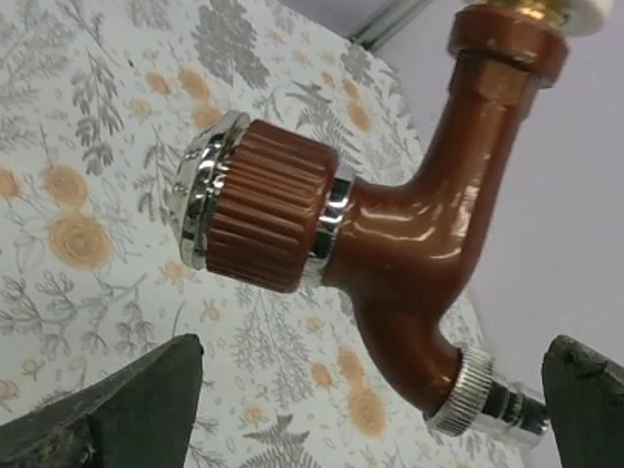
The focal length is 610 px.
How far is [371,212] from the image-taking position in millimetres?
129

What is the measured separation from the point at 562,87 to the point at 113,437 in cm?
69.0

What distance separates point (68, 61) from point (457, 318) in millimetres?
462

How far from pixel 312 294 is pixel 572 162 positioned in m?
0.344

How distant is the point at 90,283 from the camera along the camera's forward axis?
0.395m

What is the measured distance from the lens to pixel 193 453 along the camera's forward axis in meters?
0.385

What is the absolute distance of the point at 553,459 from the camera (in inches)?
24.47

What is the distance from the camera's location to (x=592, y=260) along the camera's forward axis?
2.055ft

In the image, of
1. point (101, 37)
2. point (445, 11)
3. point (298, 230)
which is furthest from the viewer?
point (445, 11)

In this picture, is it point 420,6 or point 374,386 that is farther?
point 420,6

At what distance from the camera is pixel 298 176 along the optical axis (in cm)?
12.9

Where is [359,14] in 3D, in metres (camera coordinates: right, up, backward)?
(0.068, 0.304, -0.862)

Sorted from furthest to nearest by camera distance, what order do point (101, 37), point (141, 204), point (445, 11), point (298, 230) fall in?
1. point (445, 11)
2. point (101, 37)
3. point (141, 204)
4. point (298, 230)

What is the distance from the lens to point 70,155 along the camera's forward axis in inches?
16.94

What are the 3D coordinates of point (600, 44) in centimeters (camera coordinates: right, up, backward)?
(32.0, 21.1, -65.4)

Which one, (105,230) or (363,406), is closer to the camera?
(105,230)

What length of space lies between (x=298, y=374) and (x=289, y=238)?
1.204 feet

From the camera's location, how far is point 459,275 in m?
0.128

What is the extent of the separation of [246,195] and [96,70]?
401mm

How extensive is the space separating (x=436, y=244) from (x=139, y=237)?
342 millimetres

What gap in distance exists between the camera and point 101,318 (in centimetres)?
38.8

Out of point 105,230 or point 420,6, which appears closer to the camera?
point 105,230

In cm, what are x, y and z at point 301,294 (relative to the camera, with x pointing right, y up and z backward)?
(-0.8, -5.2, -52.3)
